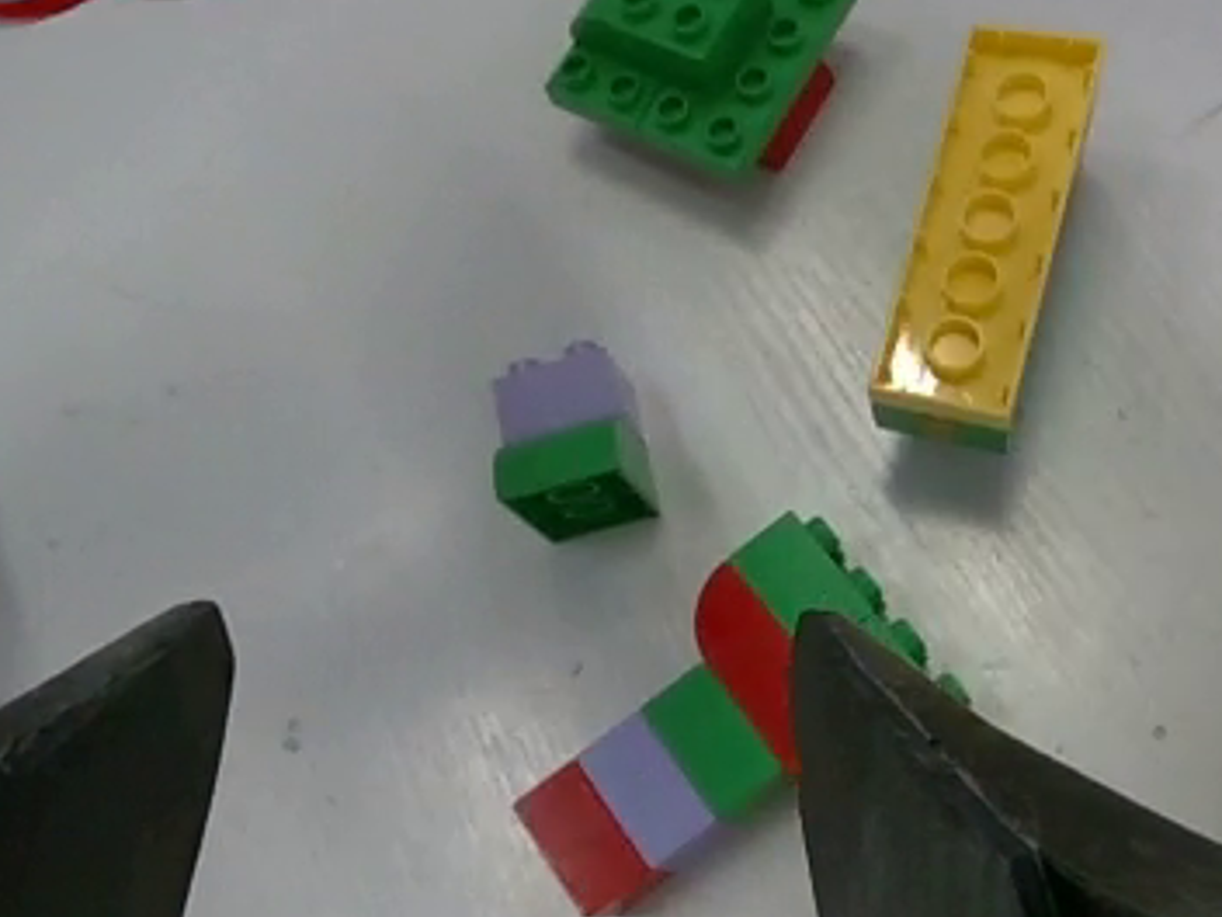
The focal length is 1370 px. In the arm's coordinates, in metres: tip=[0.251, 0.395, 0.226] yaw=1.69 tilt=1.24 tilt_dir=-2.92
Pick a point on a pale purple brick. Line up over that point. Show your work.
Pale purple brick: at (637, 772)
Spot straight below the gripper: (752, 808)
Error right in the image ~ -0.026 m
Error up in the image ~ 0.008 m
Image right, in the arm's axes = (cos(yaw), sin(yaw)) = (cos(1.69), sin(1.69)) = (-0.119, 0.993)
Image up, in the arm's axes = (-sin(yaw), cos(yaw)) = (-0.993, -0.119)
Move = error right * image right + error up * image up = -0.026 * (-0.119, 0.993) + 0.008 * (-0.993, -0.119) = (-0.005, -0.027) m
Goal = tip + move = (0.251, 0.395) + (-0.005, -0.027) = (0.246, 0.368) m
Distance to move = sqrt((-0.005)**2 + (-0.027)**2) = 0.027 m
Lined up before moving (within 0.02 m)? 0.027 >= 0.02, so no
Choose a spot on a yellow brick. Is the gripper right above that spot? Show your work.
Yellow brick: at (966, 303)
Spot straight below the gripper: (752, 808)
Error right in the image ~ 0.057 m
Error up in the image ~ 0.108 m
Image right, in the arm's axes = (cos(yaw), sin(yaw)) = (cos(1.69), sin(1.69)) = (-0.119, 0.993)
Image up, in the arm's axes = (-sin(yaw), cos(yaw)) = (-0.993, -0.119)
Move = error right * image right + error up * image up = 0.057 * (-0.119, 0.993) + 0.108 * (-0.993, -0.119) = (-0.114, 0.044) m
Goal = tip + move = (0.251, 0.395) + (-0.114, 0.044) = (0.137, 0.439) m
Distance to move = sqrt((-0.114)**2 + 0.044**2) = 0.122 m
Lined up (within 0.02 m)? 0.122 >= 0.02, so no
